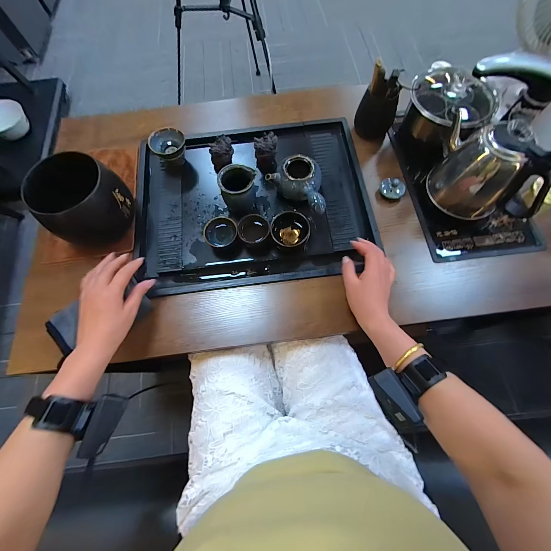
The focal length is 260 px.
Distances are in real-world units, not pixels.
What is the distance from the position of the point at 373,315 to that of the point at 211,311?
280 mm

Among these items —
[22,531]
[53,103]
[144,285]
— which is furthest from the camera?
[53,103]

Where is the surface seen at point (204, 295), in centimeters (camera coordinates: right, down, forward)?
(-13.1, 3.7, 48.4)

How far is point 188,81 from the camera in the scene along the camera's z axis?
5.011 feet

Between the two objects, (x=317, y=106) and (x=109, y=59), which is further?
(x=109, y=59)

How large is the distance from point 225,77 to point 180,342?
168.2 cm

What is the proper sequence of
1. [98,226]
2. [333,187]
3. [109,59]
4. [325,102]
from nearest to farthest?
[98,226] < [333,187] < [325,102] < [109,59]

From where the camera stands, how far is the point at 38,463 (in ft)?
0.932

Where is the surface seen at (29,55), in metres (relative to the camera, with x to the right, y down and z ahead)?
(-1.492, -1.337, 1.589)

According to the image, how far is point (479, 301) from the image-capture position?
18.87 inches

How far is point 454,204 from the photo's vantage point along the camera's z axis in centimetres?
50.8

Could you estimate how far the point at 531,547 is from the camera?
22.2 cm

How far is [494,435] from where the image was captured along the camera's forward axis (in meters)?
0.288

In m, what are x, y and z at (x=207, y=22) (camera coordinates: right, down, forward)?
(-0.412, -1.529, 1.580)

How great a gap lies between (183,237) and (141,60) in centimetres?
184.4

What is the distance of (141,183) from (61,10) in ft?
7.431

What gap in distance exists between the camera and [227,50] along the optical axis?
62.93 inches

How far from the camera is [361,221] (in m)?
0.549

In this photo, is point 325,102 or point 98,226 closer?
point 98,226

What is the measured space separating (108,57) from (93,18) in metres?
0.351

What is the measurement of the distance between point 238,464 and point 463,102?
804 millimetres

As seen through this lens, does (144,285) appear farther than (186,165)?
No

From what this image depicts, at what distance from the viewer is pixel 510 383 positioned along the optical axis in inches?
44.57
